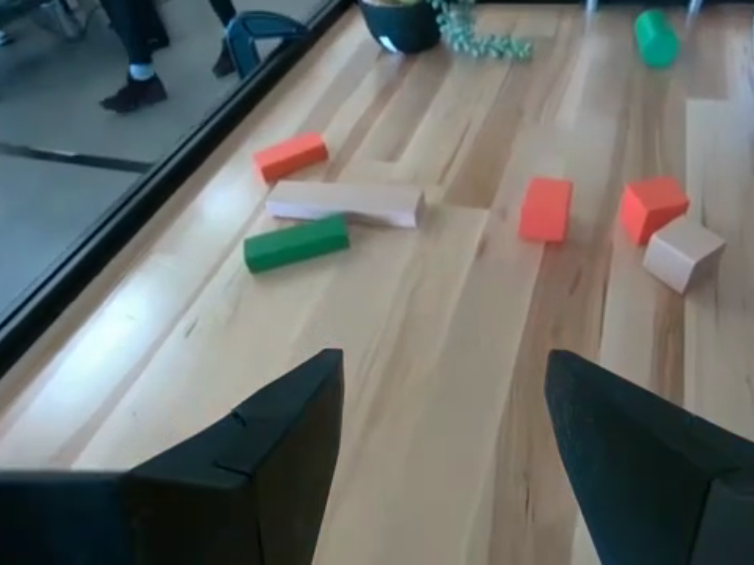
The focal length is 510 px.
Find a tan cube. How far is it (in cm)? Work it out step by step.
Location: (685, 245)
Endpoints: (653, 234), (711, 272)
Size in pixels = sqrt((711 - 653)^2 + (272 - 234)^2) = 69 px
Physical size: about 4.1 cm
Depth = focal length * physical size / size in pixels = 510 * 4.1 / 69 = 30.3 cm
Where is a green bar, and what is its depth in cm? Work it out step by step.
Location: (288, 245)
Endpoints: (245, 256), (348, 231)
Size in pixels = sqrt((348 - 245)^2 + (256 - 231)^2) = 106 px
Physical size: about 7.5 cm
Depth = focal length * physical size / size in pixels = 510 * 7.5 / 106 = 36.1 cm
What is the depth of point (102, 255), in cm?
39.4
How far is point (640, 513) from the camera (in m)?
0.074
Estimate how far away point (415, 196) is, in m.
0.378
